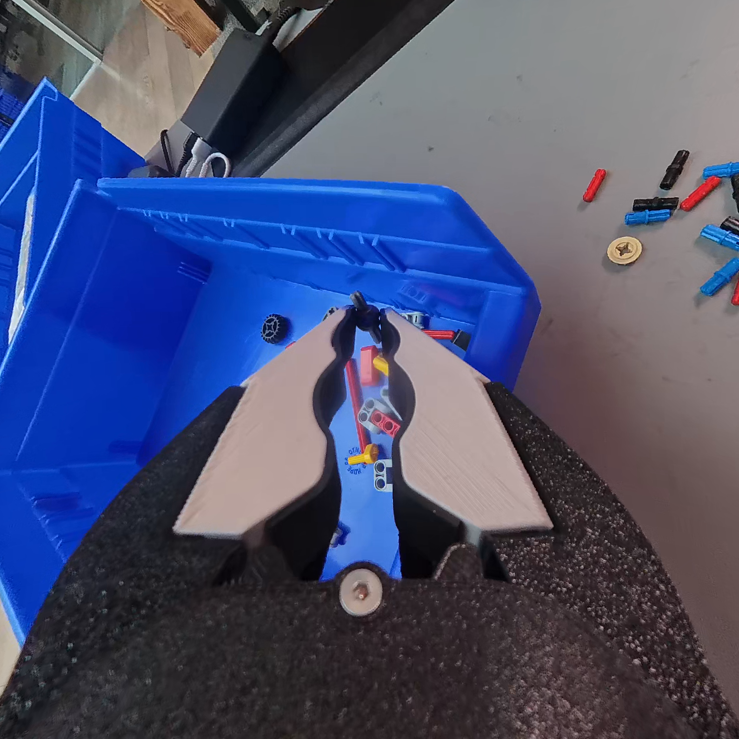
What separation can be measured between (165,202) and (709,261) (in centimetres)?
26.7

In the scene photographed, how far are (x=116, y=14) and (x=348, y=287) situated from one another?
426.8 centimetres

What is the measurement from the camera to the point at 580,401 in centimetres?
16.4

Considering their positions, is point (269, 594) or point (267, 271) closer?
point (269, 594)

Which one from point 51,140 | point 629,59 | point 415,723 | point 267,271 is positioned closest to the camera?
point 415,723

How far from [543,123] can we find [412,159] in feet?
0.258

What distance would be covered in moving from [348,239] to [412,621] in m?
0.135

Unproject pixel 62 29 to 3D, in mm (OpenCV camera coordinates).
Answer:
(-2197, -2450, 2624)

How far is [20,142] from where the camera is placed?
15.62 inches

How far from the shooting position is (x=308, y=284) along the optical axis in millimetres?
254

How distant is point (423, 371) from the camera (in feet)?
0.332

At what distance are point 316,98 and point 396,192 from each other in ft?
0.856

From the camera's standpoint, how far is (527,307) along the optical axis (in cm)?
13.5

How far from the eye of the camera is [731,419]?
0.136 meters

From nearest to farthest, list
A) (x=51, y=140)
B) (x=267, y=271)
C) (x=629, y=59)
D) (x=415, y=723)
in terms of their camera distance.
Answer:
(x=415, y=723)
(x=629, y=59)
(x=267, y=271)
(x=51, y=140)

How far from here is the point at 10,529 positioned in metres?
0.220

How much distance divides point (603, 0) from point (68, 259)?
0.359 m

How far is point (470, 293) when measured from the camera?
15.2 centimetres

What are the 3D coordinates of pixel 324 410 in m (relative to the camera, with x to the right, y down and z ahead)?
(-0.010, 0.009, 0.089)

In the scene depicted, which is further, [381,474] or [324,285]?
[324,285]

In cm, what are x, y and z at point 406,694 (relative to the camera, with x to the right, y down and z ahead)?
(0.4, 3.7, 4.5)

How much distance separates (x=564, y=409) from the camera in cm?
16.6

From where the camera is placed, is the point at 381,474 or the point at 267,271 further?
the point at 267,271
